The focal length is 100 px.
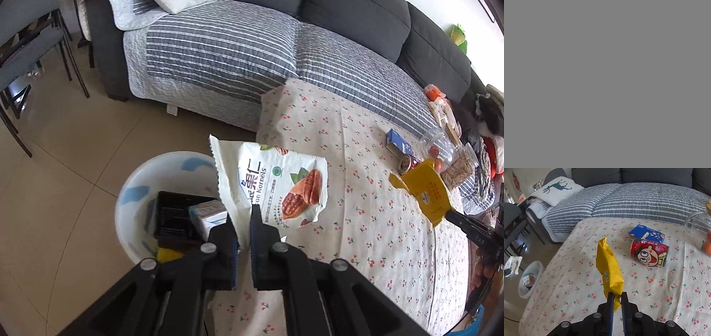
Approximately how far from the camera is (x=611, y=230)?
360mm

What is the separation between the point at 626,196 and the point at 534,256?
120.6 centimetres

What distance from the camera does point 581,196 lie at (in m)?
0.651

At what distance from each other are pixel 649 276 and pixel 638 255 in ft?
0.179

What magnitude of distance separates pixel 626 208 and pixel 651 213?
107 millimetres

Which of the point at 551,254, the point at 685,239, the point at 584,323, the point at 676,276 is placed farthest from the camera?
the point at 551,254

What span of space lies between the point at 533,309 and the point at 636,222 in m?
0.452

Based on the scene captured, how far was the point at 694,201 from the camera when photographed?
0.296 metres

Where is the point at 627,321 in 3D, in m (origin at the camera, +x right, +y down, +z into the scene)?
(0.013, 0.048, 0.060)

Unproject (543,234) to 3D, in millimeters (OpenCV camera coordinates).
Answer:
(-1007, -304, 1396)

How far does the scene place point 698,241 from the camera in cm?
21.1

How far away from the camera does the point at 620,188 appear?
628mm

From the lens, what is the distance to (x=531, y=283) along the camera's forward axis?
0.984 feet

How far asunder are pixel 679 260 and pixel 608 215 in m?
0.346

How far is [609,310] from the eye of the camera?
7.4cm

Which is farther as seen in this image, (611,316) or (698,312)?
(698,312)

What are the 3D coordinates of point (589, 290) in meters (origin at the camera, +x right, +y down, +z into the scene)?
(-0.043, 0.089, 0.230)

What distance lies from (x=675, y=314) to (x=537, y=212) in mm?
1043

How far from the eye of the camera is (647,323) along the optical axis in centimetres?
5.3

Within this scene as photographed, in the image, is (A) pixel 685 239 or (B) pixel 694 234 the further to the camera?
(A) pixel 685 239

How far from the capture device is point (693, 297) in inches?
5.70

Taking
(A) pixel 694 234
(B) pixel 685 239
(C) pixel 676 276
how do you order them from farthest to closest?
(B) pixel 685 239 → (A) pixel 694 234 → (C) pixel 676 276

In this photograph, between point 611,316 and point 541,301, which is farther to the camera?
point 541,301
